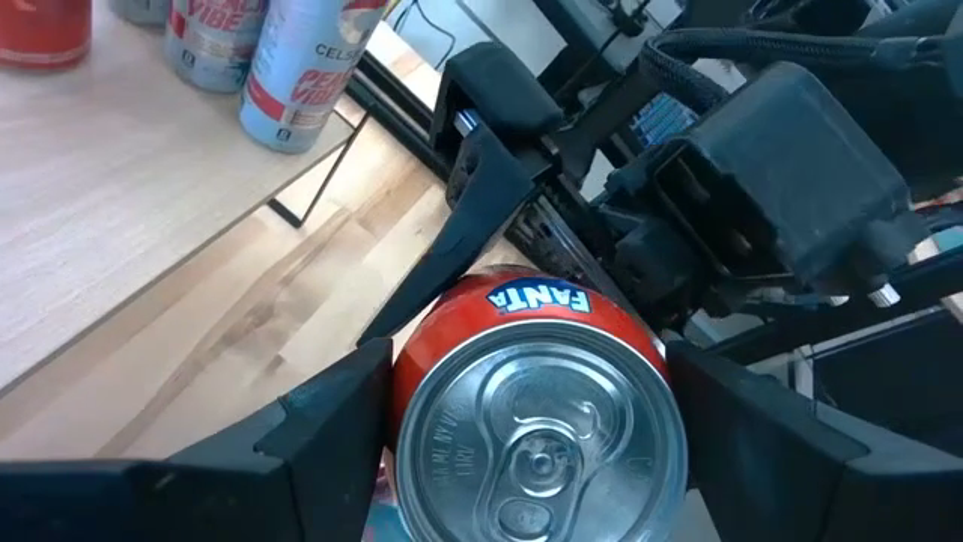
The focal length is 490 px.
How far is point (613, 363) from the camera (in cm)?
8.8
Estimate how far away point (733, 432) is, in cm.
8.2
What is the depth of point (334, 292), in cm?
48.7
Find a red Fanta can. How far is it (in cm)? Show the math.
Position in the image: (528, 399)
Edges: (393, 403), (676, 403)
Size in pixels = 676 - 393 = 283 px
Real size ≈ 5.2 cm
Distance = focal length * real size / size in pixels = 490 * 5.2 / 283 = 9.0 cm
